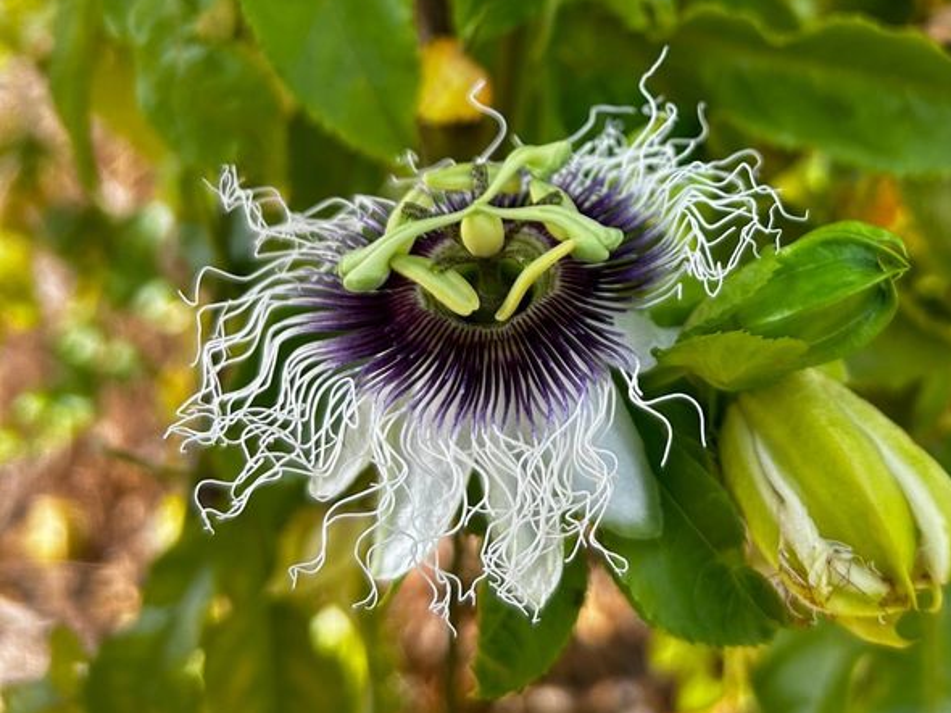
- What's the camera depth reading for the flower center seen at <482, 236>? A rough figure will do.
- That's 222mm.
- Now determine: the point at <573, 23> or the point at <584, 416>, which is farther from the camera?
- Looks like the point at <573, 23>.
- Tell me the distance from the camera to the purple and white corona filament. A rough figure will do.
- The purple and white corona filament sits about 236mm away.
